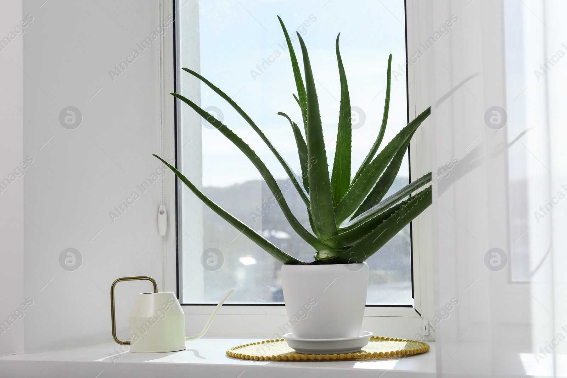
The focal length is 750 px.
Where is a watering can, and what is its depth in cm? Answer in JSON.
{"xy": [156, 320], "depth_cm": 150.7}
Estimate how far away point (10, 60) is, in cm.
152.2
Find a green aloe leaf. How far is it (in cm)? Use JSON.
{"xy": [317, 159], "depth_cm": 132.1}
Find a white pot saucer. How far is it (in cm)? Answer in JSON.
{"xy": [329, 344], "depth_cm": 138.0}
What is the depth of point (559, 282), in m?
0.984
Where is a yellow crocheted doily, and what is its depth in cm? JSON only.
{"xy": [291, 355], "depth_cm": 138.9}
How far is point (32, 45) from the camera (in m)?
1.539
